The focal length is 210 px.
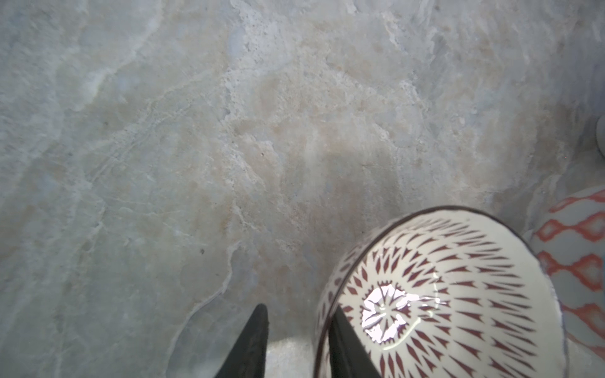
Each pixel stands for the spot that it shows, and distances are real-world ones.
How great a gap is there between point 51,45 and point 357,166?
0.586ft

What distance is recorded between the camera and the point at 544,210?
7.09 inches

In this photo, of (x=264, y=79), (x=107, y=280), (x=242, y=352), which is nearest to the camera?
(x=242, y=352)

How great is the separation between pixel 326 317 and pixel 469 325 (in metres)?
0.095

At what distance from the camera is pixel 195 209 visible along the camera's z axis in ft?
0.386

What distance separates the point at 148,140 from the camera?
0.378 ft

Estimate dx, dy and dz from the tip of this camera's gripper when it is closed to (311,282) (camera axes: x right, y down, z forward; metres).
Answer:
(0.009, -0.001, 0.035)

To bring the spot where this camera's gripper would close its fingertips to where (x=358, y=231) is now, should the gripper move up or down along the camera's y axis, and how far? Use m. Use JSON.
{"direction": "up", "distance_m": 0.028}

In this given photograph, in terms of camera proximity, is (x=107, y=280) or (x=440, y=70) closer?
(x=107, y=280)

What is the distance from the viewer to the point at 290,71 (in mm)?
138

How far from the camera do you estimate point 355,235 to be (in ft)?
0.453

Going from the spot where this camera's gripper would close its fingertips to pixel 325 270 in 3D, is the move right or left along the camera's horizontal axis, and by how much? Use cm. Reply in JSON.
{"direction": "right", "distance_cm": 1.8}

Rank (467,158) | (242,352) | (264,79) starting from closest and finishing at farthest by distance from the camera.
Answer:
(242,352) → (264,79) → (467,158)

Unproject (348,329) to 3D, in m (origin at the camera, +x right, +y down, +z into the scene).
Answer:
(0.018, 0.046, 0.077)

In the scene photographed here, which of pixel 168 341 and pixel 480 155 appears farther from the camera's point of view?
pixel 480 155

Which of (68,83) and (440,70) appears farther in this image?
(440,70)

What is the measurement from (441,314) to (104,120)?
21.2 centimetres

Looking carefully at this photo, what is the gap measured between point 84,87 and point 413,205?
206mm

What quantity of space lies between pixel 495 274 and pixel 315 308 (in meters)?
0.095

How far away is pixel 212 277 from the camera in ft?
0.383

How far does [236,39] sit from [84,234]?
13.1 centimetres

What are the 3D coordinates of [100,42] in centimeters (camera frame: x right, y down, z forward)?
(-10.6, -7.6, 11.4)

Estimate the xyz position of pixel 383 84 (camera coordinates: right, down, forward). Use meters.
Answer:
(0.062, -0.074, 0.153)

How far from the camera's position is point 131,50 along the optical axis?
0.117 metres

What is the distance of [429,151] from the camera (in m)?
0.158

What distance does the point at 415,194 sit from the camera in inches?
5.96

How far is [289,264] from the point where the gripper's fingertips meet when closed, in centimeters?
3.5
